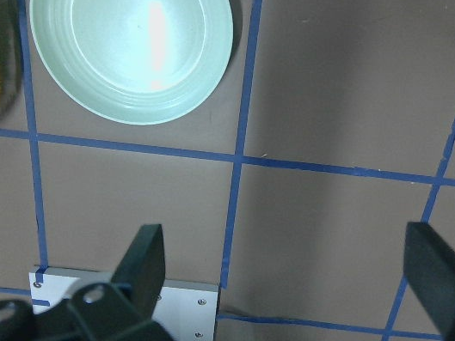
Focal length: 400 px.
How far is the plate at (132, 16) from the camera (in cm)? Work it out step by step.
Actual span ≈ 19.5 cm
Edges: (31, 26), (231, 26)
Apparent span = 231 − 31 = 200 px
Distance from the camera = focal length × actual span ÷ apparent span = 400 × 19.5 ÷ 200 = 39.0 cm
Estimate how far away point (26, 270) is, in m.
0.54
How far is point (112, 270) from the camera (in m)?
0.53
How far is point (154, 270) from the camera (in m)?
0.13
